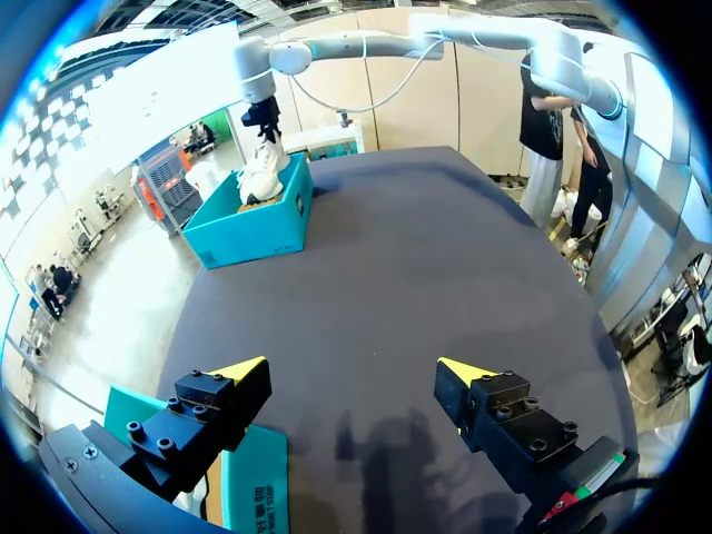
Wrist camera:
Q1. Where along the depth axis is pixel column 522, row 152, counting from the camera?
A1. 1.83 metres.

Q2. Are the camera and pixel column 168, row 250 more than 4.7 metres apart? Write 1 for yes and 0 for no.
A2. 0

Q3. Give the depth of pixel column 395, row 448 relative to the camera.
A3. 0.25 metres.

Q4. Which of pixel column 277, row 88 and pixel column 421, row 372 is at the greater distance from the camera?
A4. Pixel column 277, row 88.

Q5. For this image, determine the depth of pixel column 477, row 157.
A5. 1.98 metres.

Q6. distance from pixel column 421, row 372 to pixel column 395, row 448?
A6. 0.12 metres.

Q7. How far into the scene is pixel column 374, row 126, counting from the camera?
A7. 1.97 metres.

